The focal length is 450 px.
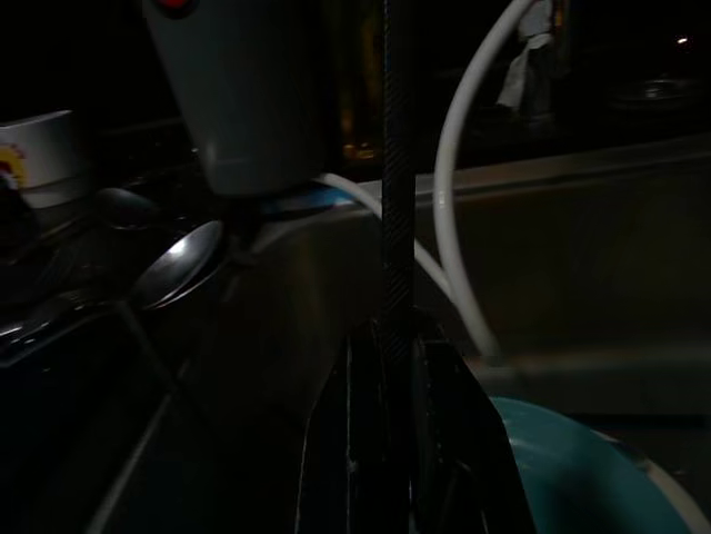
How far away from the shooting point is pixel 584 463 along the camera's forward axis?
25.4 cm

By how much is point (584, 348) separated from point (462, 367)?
14.64 inches

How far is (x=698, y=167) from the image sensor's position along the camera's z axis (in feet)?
1.082

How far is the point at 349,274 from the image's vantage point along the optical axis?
1.230ft

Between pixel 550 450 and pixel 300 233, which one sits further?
pixel 300 233

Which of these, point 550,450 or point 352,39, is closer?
point 550,450

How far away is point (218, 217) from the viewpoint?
0.350 metres

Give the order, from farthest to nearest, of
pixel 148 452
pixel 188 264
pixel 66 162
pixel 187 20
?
pixel 66 162
pixel 187 20
pixel 188 264
pixel 148 452

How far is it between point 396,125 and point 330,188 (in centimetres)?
30.7

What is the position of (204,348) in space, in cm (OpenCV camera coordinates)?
(-8.6, 5.0, 25.1)

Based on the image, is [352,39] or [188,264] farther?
[352,39]

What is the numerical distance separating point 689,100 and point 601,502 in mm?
314

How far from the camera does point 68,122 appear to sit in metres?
0.432

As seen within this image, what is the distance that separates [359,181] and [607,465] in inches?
10.57

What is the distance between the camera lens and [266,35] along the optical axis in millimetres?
316

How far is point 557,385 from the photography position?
1.286ft

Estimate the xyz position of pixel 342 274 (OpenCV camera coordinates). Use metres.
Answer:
(-0.011, 0.012, 0.374)

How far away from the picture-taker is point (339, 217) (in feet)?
1.238

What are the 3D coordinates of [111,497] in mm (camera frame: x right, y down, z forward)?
(-95, 92, 171)

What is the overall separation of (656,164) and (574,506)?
0.251 m

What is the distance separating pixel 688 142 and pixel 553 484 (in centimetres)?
26.9

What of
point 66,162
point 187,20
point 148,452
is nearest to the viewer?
point 148,452

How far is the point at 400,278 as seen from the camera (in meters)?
0.089
